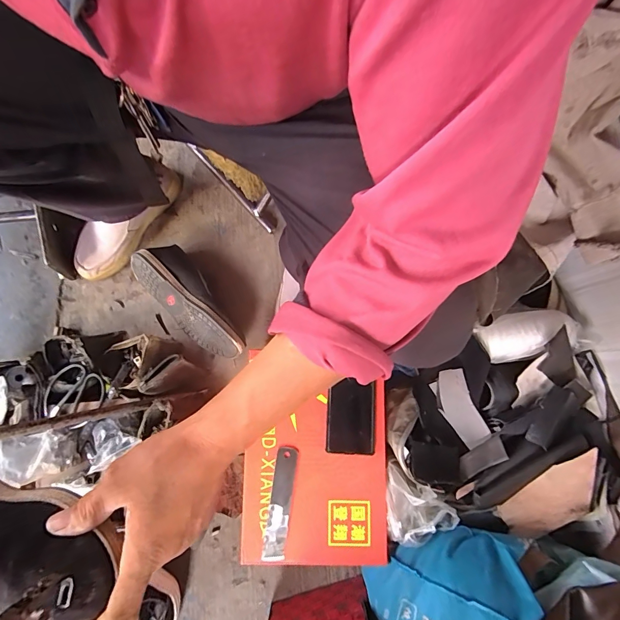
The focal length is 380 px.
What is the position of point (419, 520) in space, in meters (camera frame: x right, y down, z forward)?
(0.159, 0.306, 0.548)

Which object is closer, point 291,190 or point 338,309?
point 338,309

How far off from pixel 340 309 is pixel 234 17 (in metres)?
0.173

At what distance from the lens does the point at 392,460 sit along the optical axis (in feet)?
1.926

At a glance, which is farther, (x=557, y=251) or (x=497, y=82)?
(x=557, y=251)

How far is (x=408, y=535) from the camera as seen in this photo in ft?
1.790

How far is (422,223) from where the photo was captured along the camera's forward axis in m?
0.217

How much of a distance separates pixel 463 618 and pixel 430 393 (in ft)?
0.951

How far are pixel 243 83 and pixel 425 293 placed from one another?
18.5 centimetres

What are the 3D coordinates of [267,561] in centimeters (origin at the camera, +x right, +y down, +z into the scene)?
(-6.3, 37.1, 55.7)

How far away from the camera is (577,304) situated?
603 millimetres

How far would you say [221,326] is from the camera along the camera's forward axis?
2.158 feet

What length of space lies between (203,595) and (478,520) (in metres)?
0.481

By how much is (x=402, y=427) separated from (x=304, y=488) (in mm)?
179

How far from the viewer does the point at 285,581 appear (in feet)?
2.155

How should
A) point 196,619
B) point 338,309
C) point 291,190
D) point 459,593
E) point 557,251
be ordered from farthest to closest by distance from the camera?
point 196,619 → point 557,251 → point 459,593 → point 291,190 → point 338,309

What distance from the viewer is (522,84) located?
0.153 meters

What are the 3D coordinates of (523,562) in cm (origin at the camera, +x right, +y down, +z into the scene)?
(27.7, 32.8, 49.0)

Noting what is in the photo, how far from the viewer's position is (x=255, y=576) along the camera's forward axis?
656 millimetres

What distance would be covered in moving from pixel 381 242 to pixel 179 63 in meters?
0.169

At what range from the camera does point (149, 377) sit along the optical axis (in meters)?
0.636

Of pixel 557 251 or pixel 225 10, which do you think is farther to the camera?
pixel 557 251

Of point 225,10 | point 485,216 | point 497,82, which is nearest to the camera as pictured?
point 497,82
